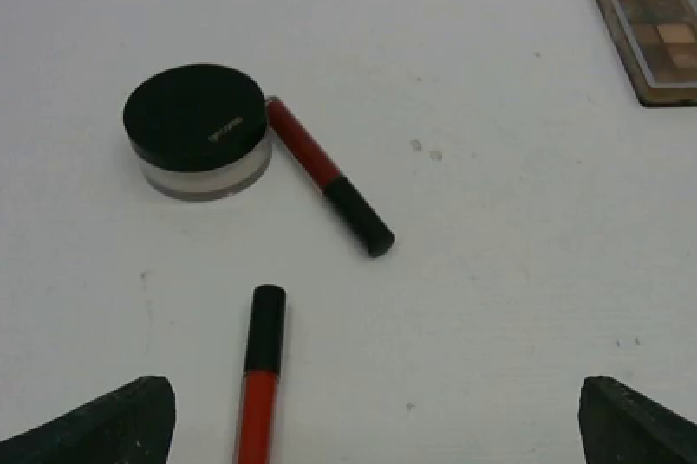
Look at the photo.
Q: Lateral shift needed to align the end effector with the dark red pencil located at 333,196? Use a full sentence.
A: The left-right offset of the dark red pencil located at 333,196 with respect to the end effector is 22 millimeters to the left.
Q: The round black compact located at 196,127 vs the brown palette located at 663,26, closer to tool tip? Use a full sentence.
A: If you compare the round black compact located at 196,127 and the brown palette located at 663,26, the one nearest the gripper jaws is the round black compact.
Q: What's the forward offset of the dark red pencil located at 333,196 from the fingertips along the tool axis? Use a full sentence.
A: Only counting the approach direction, the dark red pencil located at 333,196 is forward of the fingertip plane by 143 millimeters.
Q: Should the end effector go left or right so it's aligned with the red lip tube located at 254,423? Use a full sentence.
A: In the photo, the red lip tube located at 254,423 is found to the left of the gripper.
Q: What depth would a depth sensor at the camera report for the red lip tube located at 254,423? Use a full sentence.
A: The red lip tube located at 254,423 appears at a camera distance of 230 millimeters.
